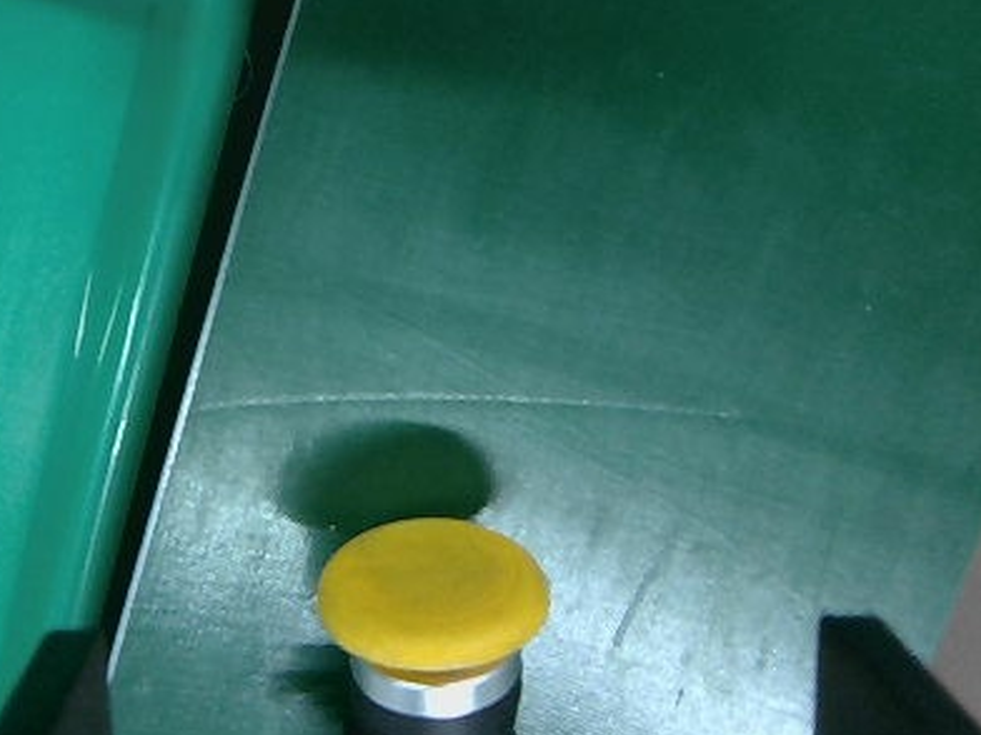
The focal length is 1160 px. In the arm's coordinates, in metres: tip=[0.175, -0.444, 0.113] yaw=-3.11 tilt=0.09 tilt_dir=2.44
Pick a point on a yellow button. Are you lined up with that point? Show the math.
Yellow button: pixel (426, 593)
Where the gripper would land: (419, 523)
Error right in the picture: about 0.000 m
Error up in the picture: about -0.008 m
Picture right, in the arm's axes = (cos(yaw), sin(yaw)) = (cos(-3.11), sin(-3.11)) = (-1.000, -0.032)
Picture up, in the arm's axes = (-sin(yaw), cos(yaw)) = (0.032, -1.000)
Move = error right * picture right + error up * picture up = 0.000 * (-1.000, -0.032) + (-0.008) * (0.032, -1.000) = (0.000, 0.008) m
New position = tip + move = (0.175, -0.444) + (0.000, 0.008) = (0.175, -0.436) m
Distance to move = sqrt(0.000^2 + 0.008^2) = 0.008 m
Lined up (within 0.02 m)? 0.008 < 0.02, so yes
